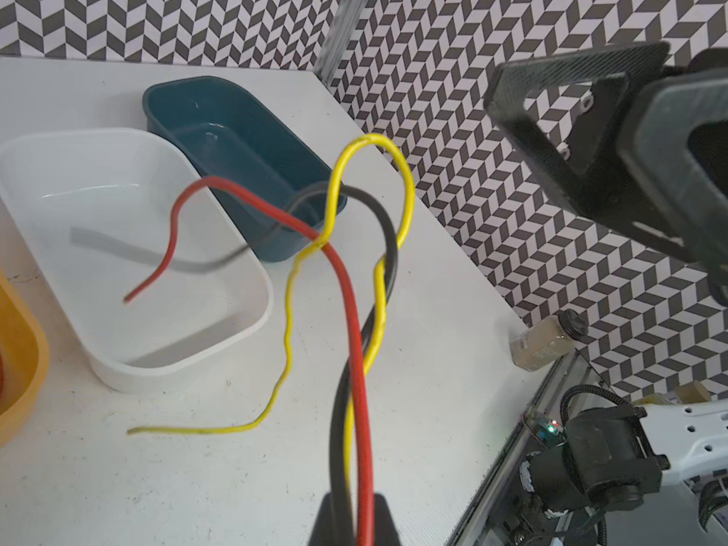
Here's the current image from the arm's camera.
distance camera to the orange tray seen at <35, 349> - 26.9 centimeters
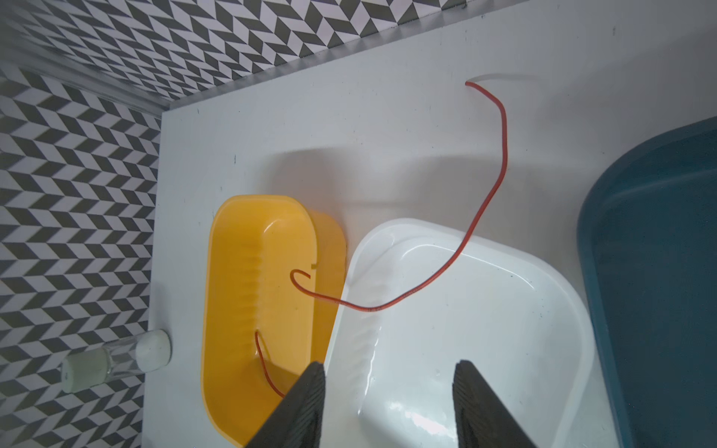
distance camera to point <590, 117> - 19.0 centimeters
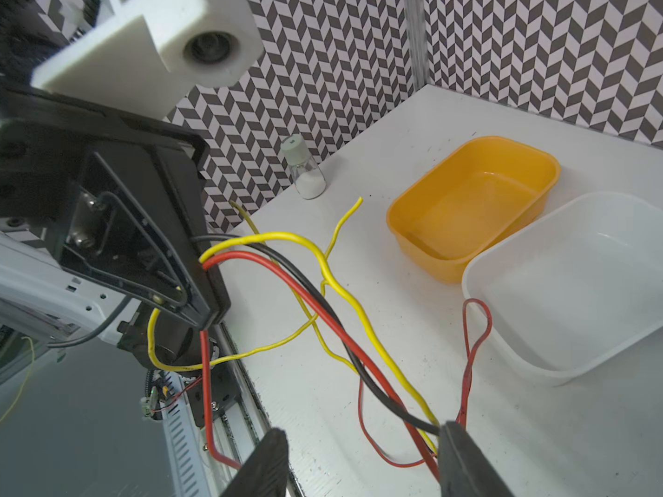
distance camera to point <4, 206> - 13.5 centimeters
